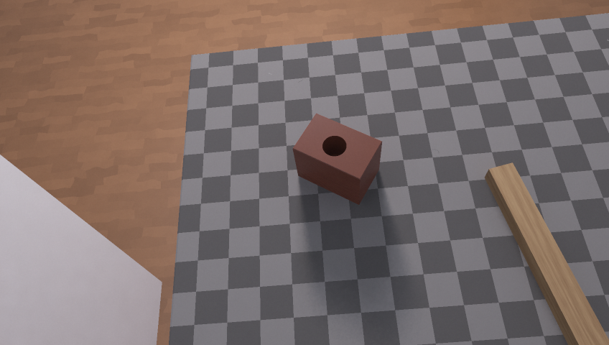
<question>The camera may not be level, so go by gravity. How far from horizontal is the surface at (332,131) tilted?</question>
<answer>0 degrees</answer>
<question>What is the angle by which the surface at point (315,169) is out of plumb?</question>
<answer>0 degrees</answer>
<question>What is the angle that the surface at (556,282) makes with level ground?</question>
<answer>0 degrees</answer>
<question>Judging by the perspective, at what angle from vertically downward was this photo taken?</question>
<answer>29 degrees</answer>
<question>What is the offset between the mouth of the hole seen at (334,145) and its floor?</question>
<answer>3.2 centimetres</answer>
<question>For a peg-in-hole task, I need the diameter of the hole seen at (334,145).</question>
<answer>2.1 centimetres</answer>
